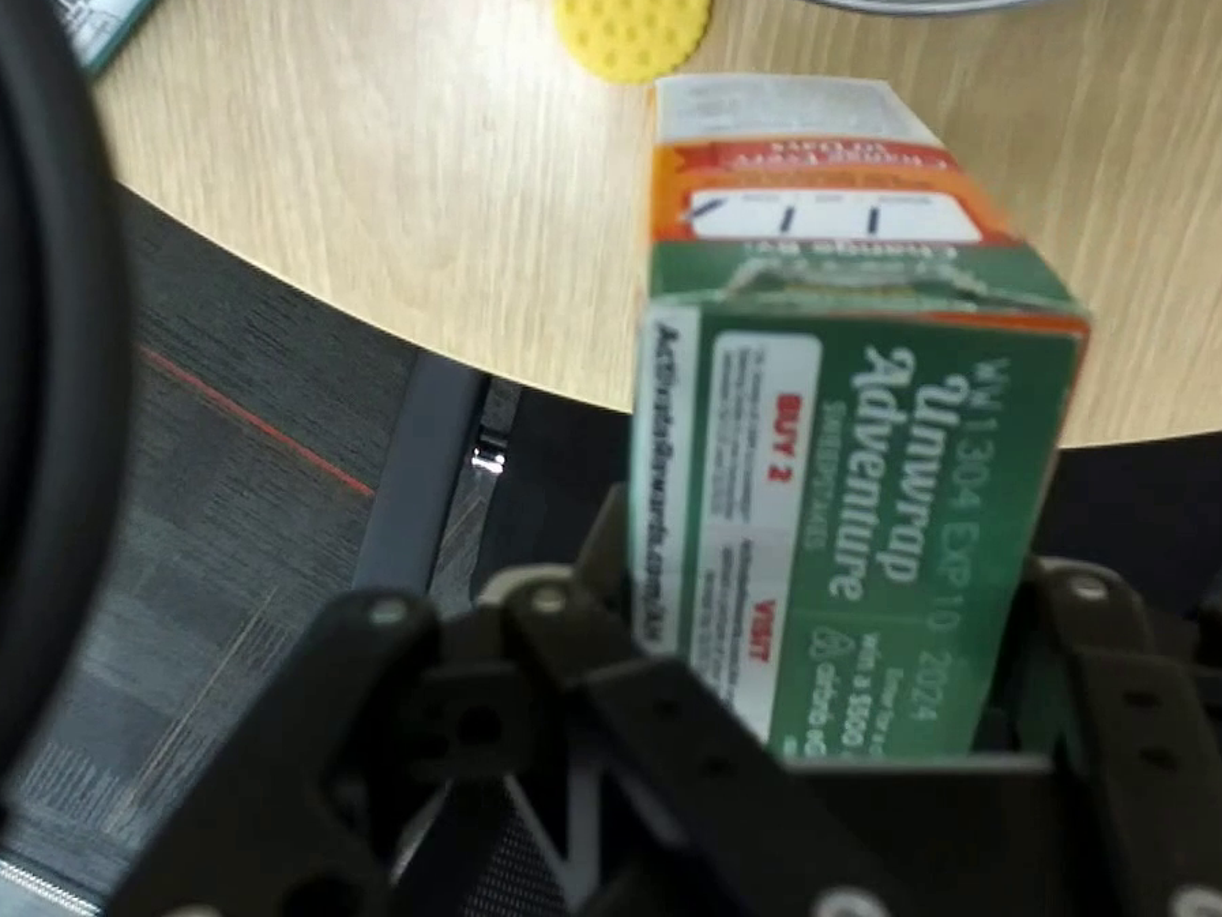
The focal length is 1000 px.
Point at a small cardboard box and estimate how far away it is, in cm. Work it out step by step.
Location: (868, 329)
Edges: (635, 405), (1056, 435)
Size in the image = √((1056 - 635)² + (435 - 405)²) = 422 px
Physical size ≈ 4.8 cm
Depth = focal length · physical size / size in the image = 1000 · 4.8 / 422 = 11.4 cm
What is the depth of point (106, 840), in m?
1.610
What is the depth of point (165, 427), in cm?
125.1
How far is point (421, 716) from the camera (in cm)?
11.2
